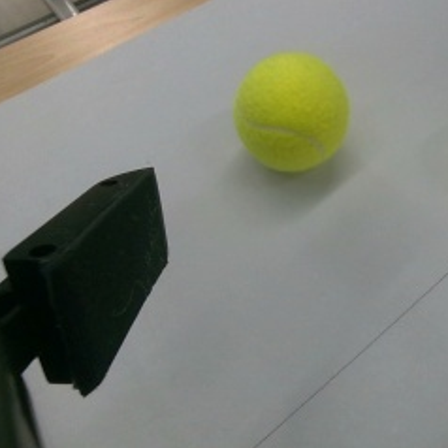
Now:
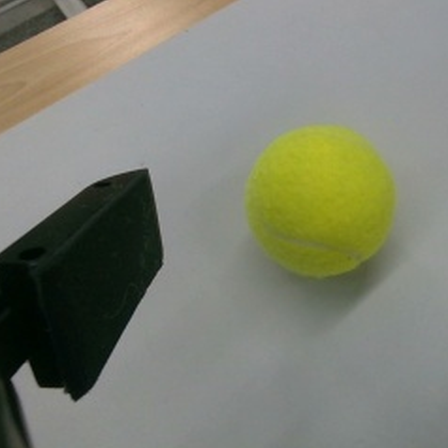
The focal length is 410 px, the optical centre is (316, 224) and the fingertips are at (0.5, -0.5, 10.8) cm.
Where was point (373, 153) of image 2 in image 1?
[330, 69]
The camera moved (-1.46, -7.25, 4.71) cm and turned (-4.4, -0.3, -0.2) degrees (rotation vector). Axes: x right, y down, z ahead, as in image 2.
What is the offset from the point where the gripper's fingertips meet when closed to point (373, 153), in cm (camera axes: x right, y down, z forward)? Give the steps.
Same point in image 1: (330, 69)
Lens distortion: small
Corrected for the turn = (330, 69) rotated by (4.4, 0.3, 0.2) degrees = (333, 32)
Disparity in y = 32 − 153 = -121 px
Pixels from centre = 32 − 224 = -192 px
Depth = (focal length × move down − pixels from centre × move ahead) ÷ disparity = (410 × (-7.25) − (-192) × 4.71) ÷ (-121) = (-2972.5 − (-904.32)) ÷ (-121) = -2068.18 ÷ (-121) = 17.1 cm
Right of the camera = (x − centre x) × depth ÷ focal length = (373 − 316) × 17.1 ÷ 410 = 2.4 cm
Down from the camera = (y − centre y) × depth ÷ focal length = (153 − 224) × 17.1 ÷ 410 = -3.0 cm
From the fingertips = (right, down, depth) − fingertips = (2.4, -3.0, 17.1) − (0.5, -0.5, 10.8) = (1.9, -2.5, 6.3) cm
If I closed now, would that point be between the fingertips? no
